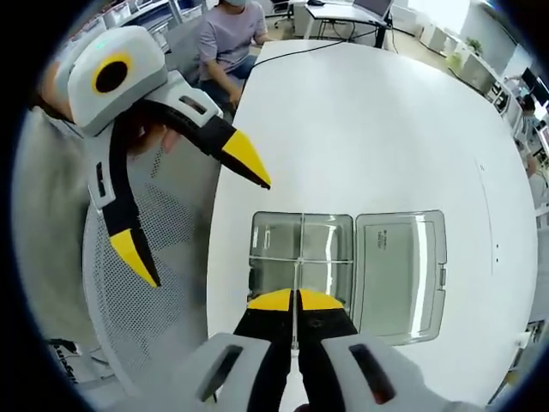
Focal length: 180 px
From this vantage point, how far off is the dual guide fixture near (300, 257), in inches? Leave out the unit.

9.2

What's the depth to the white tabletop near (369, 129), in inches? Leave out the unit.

11.3

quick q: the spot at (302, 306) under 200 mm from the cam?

Yes

